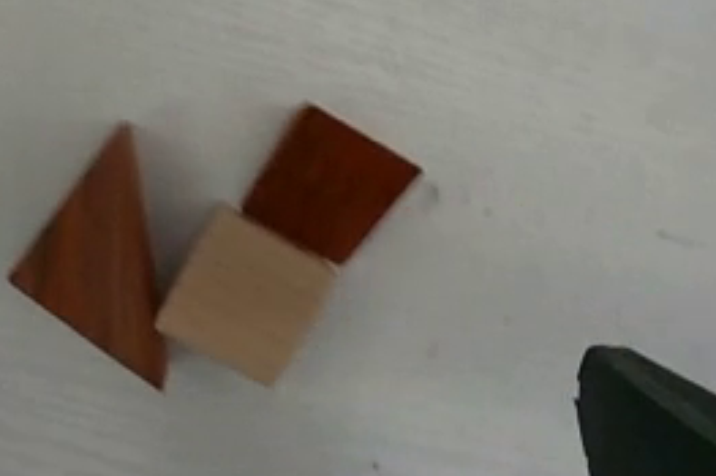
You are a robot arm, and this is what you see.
**I'm curious how wide the tan block at [243, 303] is. (in mm) No need to be exact. Answer in JSON.**
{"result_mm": 30}

**What's the distance to the tan block at [243, 303] from the camera position? (in mm) No need to be exact. Answer in JSON.**
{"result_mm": 230}

